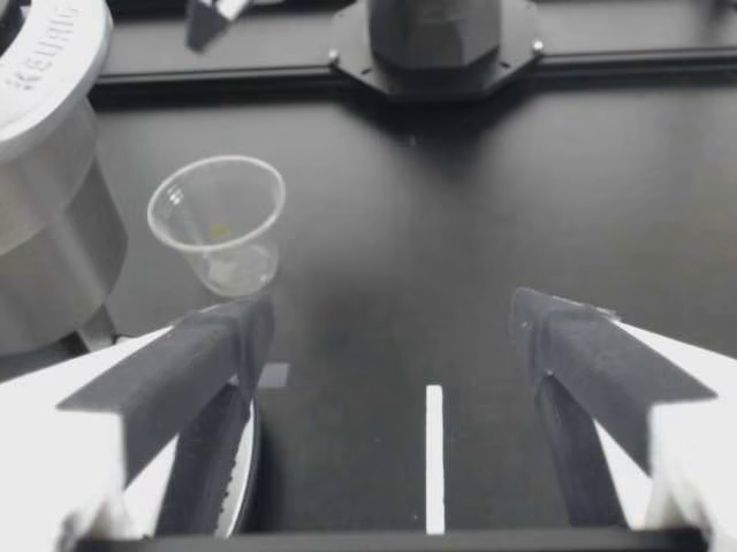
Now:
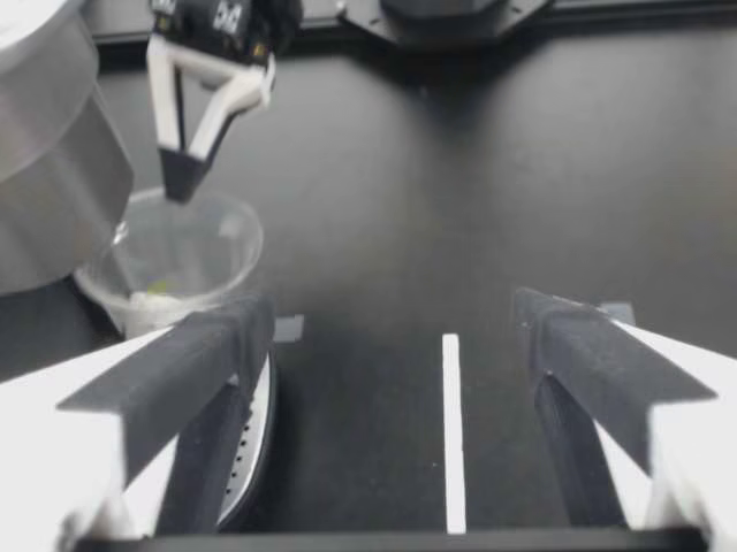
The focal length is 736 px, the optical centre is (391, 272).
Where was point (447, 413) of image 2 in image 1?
[429, 465]
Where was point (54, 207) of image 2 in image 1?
[52, 276]
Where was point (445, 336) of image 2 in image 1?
[428, 387]
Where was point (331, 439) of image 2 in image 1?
[314, 489]
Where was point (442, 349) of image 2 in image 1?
[426, 400]
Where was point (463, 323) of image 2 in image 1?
[447, 375]
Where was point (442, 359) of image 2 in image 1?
[426, 410]
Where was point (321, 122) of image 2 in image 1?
[312, 168]
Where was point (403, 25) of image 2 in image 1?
[394, 76]
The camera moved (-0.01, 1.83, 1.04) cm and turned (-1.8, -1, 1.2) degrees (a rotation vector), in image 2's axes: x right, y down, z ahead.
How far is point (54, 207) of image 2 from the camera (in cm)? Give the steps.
Match in image 1: (52, 276)
Lens distortion: small
With the camera's turn undone = (52, 276) rotated by (1.8, 1, -1.2) degrees = (67, 260)
Disparity in y = 260 - 207 = 53 px
Pixels from centre = 260 - 272 = -12 px
Depth = (focal length * move down - pixels from centre * move ahead) / disparity = (736 * 1.83 - (-12) * 1.04) / 53 = (1346.88 - (-12.48)) / 53 = 1359.36 / 53 = 25.6 cm
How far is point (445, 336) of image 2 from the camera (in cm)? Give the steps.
Match in image 1: (428, 387)
Lens distortion: small
With the camera's turn undone = (428, 387) rotated by (1.8, 1, -1.2) degrees = (443, 363)
Disparity in y = 363 - 336 = 27 px
Pixels from centre = 363 - 272 = 91 px
Depth = (focal length * move down - pixels from centre * move ahead) / disparity = (736 * 1.83 - 91 * 1.04) / 27 = (1346.88 - 94.64) / 27 = 1252.24 / 27 = 46.4 cm
